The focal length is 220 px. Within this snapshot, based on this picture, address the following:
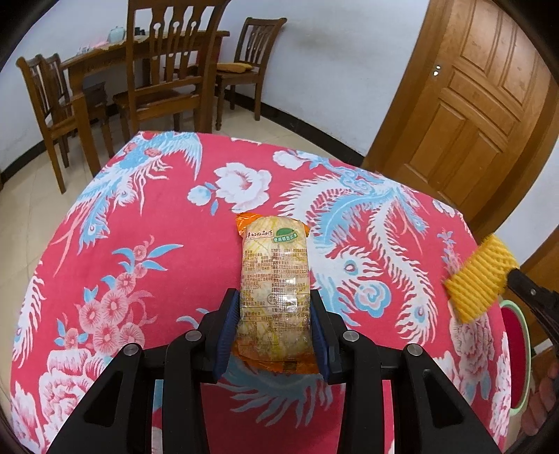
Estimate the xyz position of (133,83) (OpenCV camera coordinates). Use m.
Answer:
(-0.544, -0.600, 0.534)

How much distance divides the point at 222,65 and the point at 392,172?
58.07 inches

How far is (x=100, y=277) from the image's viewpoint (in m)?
0.120

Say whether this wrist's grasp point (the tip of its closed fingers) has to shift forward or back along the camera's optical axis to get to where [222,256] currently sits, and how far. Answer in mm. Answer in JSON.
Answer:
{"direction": "forward", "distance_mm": 25}

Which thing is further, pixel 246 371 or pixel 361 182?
pixel 361 182

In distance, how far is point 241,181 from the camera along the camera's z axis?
0.210m

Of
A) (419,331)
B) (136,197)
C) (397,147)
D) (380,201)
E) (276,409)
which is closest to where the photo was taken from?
(276,409)

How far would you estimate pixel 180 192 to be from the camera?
0.609 feet

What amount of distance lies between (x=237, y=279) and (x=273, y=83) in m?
1.792

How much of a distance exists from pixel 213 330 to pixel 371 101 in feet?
4.762

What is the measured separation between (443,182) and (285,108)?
4.292 feet

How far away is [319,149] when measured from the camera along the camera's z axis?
4.796ft

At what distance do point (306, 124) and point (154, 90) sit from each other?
44.93 inches

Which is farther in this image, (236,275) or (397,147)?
(397,147)

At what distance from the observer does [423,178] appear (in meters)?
1.211

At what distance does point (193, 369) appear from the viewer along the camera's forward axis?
2.43 inches

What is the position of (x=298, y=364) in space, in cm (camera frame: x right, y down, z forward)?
(1.2, 6.5, 9.8)

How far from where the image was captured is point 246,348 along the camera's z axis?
0.332 feet

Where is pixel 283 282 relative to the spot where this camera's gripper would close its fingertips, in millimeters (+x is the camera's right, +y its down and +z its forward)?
(5, -11, -15)

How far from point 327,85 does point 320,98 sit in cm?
12.0

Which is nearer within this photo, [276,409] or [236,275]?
[276,409]

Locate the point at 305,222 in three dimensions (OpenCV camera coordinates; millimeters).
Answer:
(28, -14, 192)

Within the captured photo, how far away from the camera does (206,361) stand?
0.217ft

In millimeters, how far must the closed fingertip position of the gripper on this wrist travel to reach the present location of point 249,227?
46

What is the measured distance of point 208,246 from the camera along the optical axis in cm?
15.8

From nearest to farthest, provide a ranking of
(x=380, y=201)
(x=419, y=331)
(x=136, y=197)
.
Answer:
(x=419, y=331) → (x=136, y=197) → (x=380, y=201)

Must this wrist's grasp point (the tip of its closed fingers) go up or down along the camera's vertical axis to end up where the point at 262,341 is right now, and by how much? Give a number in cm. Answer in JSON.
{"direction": "down", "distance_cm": 1.8}
